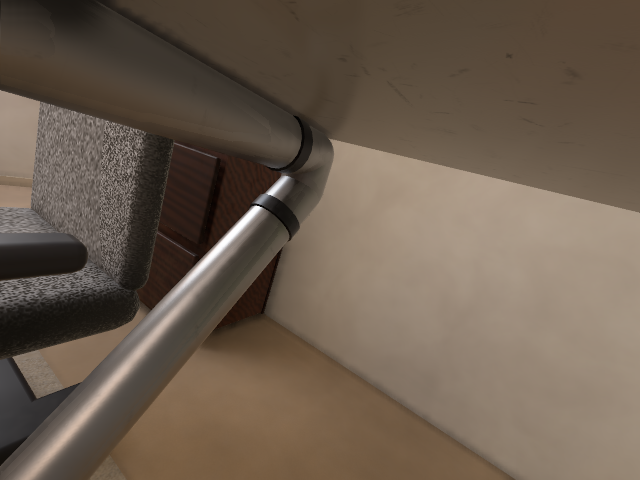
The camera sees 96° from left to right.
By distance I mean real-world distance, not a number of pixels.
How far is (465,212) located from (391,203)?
0.320m

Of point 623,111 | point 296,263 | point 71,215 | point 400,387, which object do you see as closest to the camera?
point 623,111

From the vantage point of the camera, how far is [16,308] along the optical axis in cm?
45.3

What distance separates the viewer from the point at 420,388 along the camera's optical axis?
132.7cm

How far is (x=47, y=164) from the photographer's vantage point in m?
0.749

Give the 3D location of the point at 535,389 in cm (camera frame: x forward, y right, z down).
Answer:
(111.0, 83.1, 57.7)

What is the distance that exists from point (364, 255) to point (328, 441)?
79.1cm

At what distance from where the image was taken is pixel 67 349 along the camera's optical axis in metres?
1.096

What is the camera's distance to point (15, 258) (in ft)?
1.157

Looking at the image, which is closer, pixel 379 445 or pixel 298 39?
pixel 298 39

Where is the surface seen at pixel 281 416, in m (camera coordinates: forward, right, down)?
(1.100, -0.147, 0.675)

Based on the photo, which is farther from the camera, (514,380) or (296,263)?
(296,263)

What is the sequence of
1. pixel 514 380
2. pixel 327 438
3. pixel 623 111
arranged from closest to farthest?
pixel 623 111, pixel 327 438, pixel 514 380

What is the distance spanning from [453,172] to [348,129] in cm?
113.9

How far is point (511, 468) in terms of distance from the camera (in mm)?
1158

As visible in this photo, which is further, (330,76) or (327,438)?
(327,438)

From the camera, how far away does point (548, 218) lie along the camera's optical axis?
1.073 meters

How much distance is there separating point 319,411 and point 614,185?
1265 millimetres

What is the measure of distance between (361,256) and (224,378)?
822 millimetres

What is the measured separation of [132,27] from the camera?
13.9 cm

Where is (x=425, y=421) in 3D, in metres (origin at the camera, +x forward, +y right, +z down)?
(1.312, 0.481, 0.828)

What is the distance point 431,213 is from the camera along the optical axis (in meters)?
1.279

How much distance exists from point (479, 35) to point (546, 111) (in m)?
0.050
